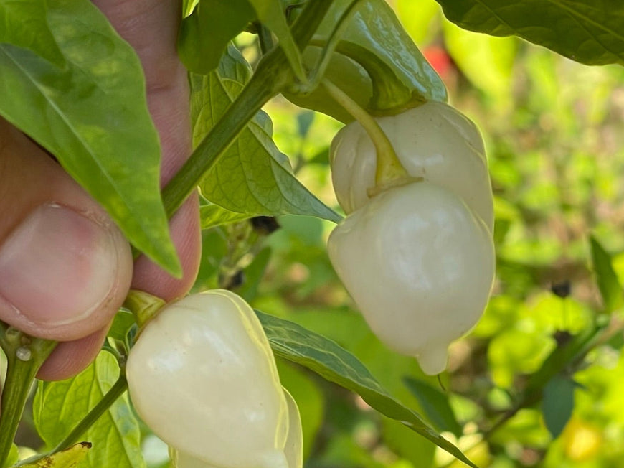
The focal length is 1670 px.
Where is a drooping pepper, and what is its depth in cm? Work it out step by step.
Location: (416, 268)
Opposite edges: (390, 189), (445, 365)
Span in the image = sqrt((445 - 390)**2 + (365 - 189)**2) = 184 px
Real span ~ 2.8 cm
Depth = focal length * real span / span in the image = 1670 * 2.8 / 184 = 25.4 cm
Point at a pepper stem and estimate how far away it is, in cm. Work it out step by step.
Location: (379, 138)
Opposite edges: (324, 78), (402, 184)
Span in the image = sqrt((402 - 324)**2 + (184 - 78)**2) = 132 px
Real span ~ 2.0 cm
Depth = focal length * real span / span in the image = 1670 * 2.0 / 132 = 25.3 cm
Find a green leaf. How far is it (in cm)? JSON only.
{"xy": [55, 97], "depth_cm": 23.3}
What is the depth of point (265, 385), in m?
0.251
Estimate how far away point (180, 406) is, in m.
0.250
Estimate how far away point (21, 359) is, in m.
0.276
